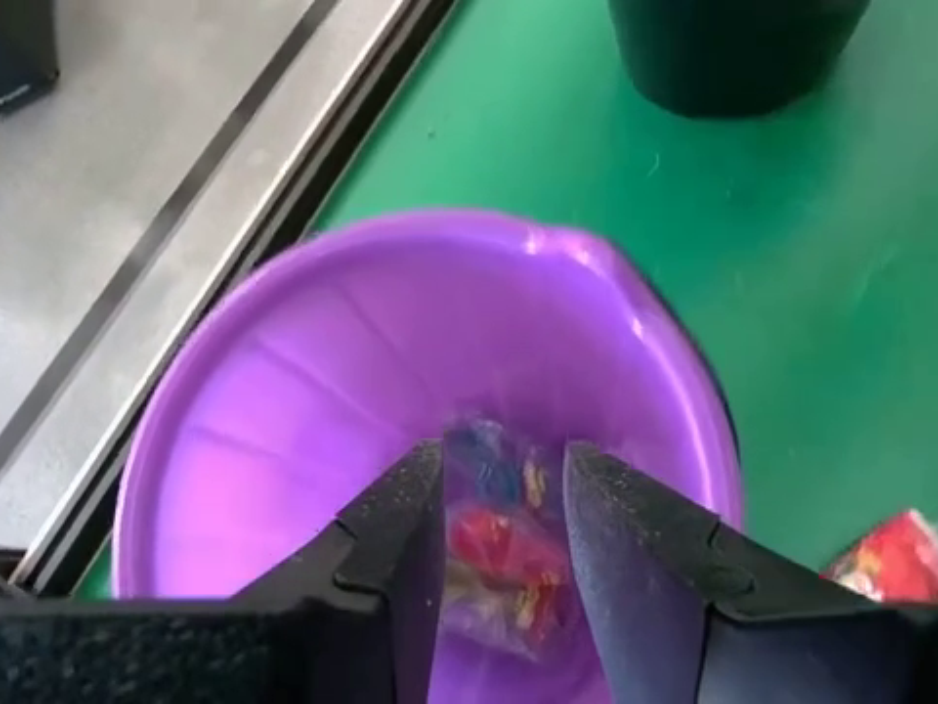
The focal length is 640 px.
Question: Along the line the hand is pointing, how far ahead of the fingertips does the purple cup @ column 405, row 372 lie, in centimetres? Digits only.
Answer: 13.7

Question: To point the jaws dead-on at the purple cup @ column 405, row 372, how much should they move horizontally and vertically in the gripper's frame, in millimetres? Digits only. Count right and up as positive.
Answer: [-28, -36]

